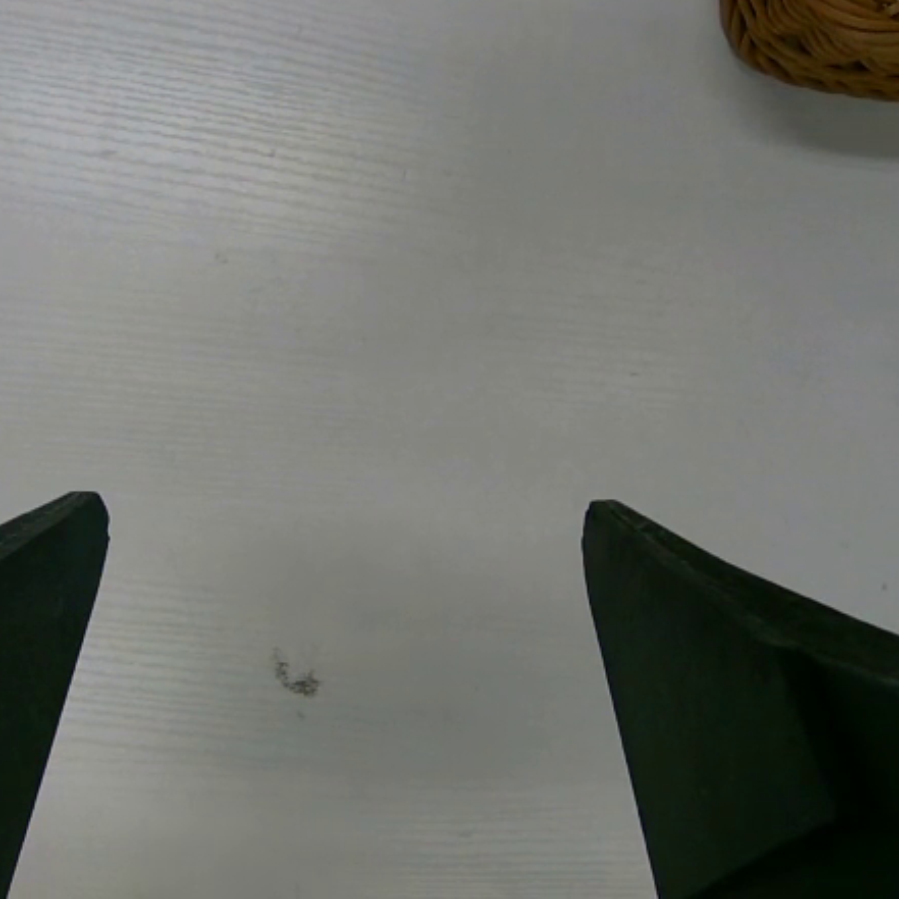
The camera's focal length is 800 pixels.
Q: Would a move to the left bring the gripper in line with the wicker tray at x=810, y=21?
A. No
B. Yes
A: A
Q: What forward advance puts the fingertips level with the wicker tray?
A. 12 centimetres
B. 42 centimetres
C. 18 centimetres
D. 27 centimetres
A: C
